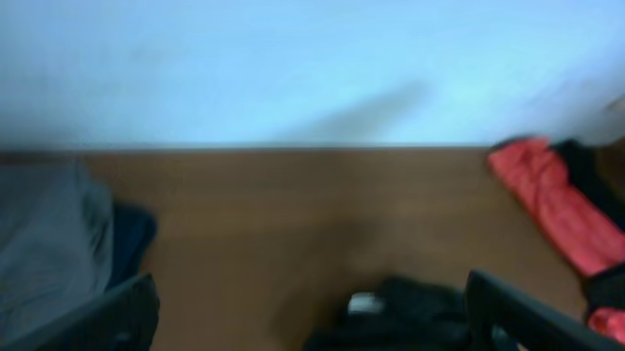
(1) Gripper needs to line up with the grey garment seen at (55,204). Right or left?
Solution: left
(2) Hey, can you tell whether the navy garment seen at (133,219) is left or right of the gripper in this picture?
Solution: left
